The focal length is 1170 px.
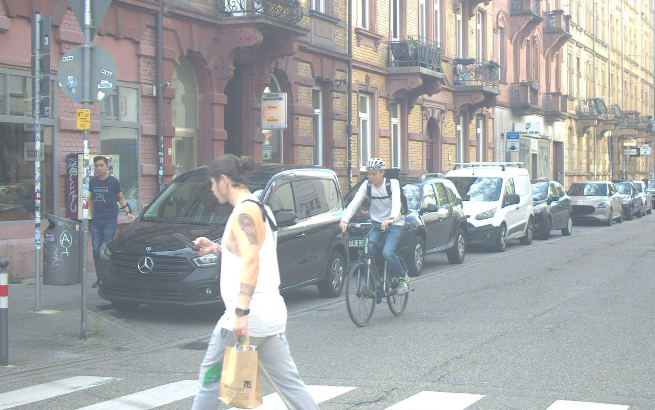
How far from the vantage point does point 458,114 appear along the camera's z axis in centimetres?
3755

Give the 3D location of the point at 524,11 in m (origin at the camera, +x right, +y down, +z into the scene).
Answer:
(7.72, -7.31, 45.43)

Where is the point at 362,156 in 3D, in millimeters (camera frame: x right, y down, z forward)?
(933, -1111, 29643)

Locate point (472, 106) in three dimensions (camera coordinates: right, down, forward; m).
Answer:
(4.81, -3.06, 38.27)

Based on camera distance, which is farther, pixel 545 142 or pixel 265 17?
pixel 545 142

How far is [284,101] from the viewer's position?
2419 cm

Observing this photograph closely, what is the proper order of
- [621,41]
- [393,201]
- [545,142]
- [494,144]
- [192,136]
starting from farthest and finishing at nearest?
[621,41], [545,142], [494,144], [192,136], [393,201]

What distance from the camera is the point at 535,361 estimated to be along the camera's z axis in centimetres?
1016

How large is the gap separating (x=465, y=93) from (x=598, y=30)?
25771 mm

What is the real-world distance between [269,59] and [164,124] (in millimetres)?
4147

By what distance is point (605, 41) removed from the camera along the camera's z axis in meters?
62.4

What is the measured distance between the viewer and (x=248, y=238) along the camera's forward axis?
585 cm

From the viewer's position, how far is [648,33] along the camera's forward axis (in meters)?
78.9

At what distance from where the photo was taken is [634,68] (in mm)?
72073

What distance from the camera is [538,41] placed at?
4865 centimetres

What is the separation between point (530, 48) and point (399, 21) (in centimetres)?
1568

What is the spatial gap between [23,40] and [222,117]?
19.9 feet

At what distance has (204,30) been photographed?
71.7 ft

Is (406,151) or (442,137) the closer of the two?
(406,151)

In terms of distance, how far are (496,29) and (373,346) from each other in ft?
105

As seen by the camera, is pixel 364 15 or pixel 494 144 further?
pixel 494 144

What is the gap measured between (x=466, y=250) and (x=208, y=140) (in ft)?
17.8

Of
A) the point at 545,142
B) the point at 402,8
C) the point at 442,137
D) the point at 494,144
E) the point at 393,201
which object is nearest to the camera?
the point at 393,201
